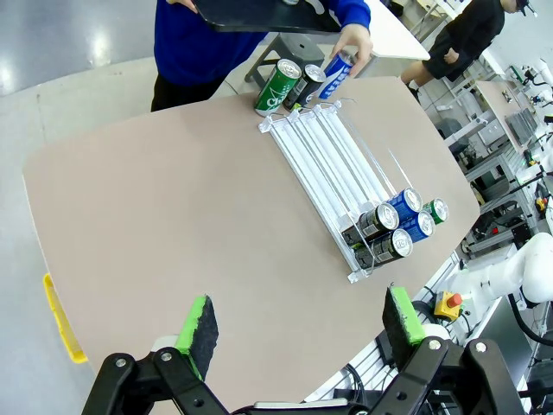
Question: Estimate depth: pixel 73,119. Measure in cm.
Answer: In this image, the depth of pixel 73,119 is roughly 134.2 cm.

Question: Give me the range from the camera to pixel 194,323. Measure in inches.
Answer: From the lens, pixel 194,323 is about 4.6 in away.

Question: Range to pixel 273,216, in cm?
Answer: The distance from the camera to pixel 273,216 is 58.6 cm.

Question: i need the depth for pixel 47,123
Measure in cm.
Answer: In this image, the depth of pixel 47,123 is roughly 126.2 cm.

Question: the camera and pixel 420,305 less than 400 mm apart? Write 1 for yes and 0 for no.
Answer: 0

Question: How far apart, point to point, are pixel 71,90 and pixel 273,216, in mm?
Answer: In the real scene, pixel 71,90 and pixel 273,216 are separated by 1550 mm, point to point.

